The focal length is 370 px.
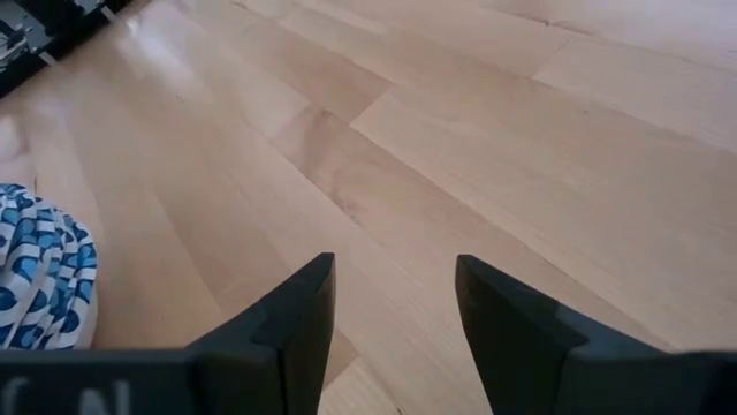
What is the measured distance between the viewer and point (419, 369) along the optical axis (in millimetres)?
182

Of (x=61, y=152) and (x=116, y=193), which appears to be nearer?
(x=116, y=193)

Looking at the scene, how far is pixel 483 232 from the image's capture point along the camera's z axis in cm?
20.7

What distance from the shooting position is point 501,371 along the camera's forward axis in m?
0.081

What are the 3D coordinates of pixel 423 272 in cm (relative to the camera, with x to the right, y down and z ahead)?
(3.1, 3.7, 20.7)

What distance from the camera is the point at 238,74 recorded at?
1.195 ft

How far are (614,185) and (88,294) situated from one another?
296 mm

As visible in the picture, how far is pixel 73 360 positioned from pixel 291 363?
3.3 cm

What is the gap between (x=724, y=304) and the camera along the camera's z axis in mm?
157

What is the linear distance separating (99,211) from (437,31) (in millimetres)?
329

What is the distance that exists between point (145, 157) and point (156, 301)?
15.5 cm

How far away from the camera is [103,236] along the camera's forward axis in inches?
12.02

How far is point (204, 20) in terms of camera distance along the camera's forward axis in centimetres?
45.3

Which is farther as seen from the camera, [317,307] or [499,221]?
[499,221]

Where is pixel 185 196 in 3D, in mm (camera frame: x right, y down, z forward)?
(-146, -7, 299)

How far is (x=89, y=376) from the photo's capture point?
3.3 cm

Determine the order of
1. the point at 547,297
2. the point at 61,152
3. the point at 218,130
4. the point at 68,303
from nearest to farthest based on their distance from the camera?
the point at 547,297, the point at 68,303, the point at 218,130, the point at 61,152

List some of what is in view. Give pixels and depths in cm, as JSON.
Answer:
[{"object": "patterned fabric", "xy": [40, 272], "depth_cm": 19.2}]
